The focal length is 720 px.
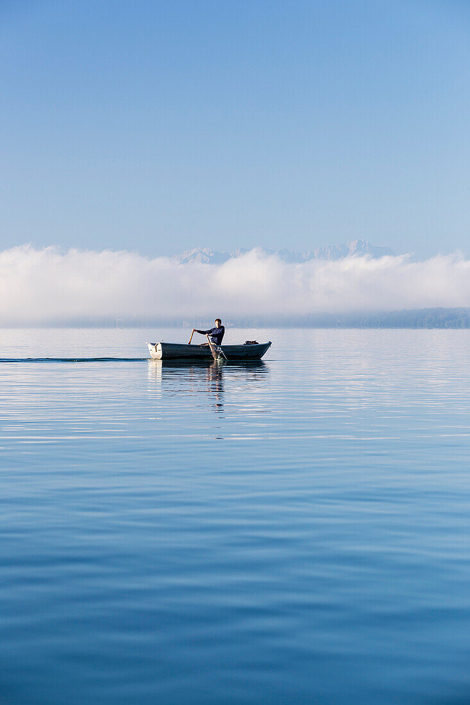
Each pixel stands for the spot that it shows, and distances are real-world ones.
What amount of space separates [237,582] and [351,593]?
1309mm

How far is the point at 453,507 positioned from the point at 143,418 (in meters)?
14.1

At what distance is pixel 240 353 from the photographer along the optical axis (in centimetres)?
5384

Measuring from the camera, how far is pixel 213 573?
858 centimetres

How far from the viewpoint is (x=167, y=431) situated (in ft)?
69.9

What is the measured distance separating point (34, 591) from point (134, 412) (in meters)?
18.4

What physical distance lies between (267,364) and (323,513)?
46.8 metres

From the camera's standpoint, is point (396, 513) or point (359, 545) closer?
point (359, 545)

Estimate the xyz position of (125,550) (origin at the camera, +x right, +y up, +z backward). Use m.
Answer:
(-1.45, -2.63, -9.56)

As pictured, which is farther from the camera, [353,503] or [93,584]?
[353,503]

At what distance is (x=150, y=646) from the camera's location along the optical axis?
654 cm

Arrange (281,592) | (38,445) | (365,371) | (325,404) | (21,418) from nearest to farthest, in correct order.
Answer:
(281,592), (38,445), (21,418), (325,404), (365,371)

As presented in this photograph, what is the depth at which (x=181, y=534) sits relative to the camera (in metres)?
10.3

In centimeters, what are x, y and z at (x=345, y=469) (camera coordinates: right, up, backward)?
(236, -251, -1541)

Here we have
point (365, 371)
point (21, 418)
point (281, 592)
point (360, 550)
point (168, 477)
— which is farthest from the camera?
point (365, 371)

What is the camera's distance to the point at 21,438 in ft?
64.8

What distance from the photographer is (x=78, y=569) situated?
8.73 m

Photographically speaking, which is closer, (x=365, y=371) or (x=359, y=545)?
(x=359, y=545)

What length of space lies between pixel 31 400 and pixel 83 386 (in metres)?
7.21

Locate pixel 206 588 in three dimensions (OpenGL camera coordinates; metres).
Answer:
(-0.32, -2.65, -8.06)

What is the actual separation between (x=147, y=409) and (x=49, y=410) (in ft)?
11.9

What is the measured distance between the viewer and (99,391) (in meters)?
35.1

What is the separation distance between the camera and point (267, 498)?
41.3 feet
